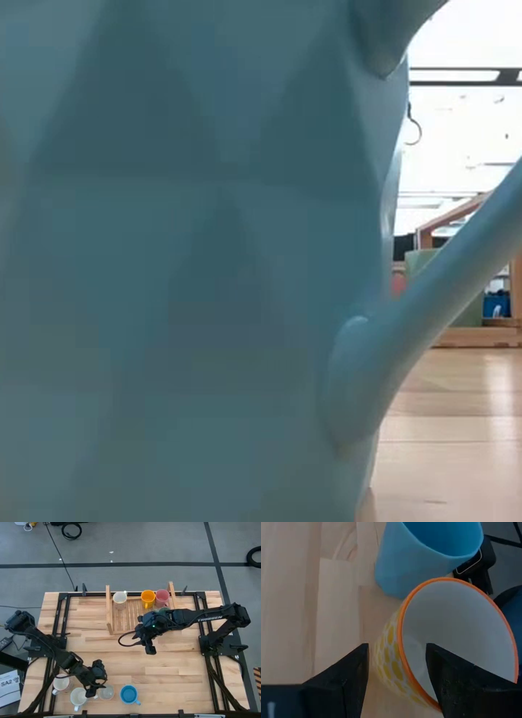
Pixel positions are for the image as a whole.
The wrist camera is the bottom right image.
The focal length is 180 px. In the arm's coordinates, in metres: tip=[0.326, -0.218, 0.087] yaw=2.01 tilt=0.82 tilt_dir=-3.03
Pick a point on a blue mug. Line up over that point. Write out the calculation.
Blue mug: pixel (426, 549)
Going straight down, the gripper lands at: (399, 653)
Error right in the picture ≈ 0.024 m
Error up in the picture ≈ 0.087 m
Picture right, in the arm's axes = (cos(yaw), sin(yaw)) = (cos(2.01), sin(2.01)) = (-0.425, 0.905)
Picture up, in the arm's axes = (-sin(yaw), cos(yaw)) = (-0.905, -0.425)
Move = error right × picture right + error up × picture up = 0.024 × (-0.425, 0.905) + 0.087 × (-0.905, -0.425) = (-0.089, -0.015) m
Target = tip + move = (0.326, -0.218) + (-0.089, -0.015) = (0.237, -0.233) m
Length of the move = √((-0.089)² + (-0.015)²) = 0.090 m
Already lined up (within 0.02 m)? 0.090 ≥ 0.02, so no
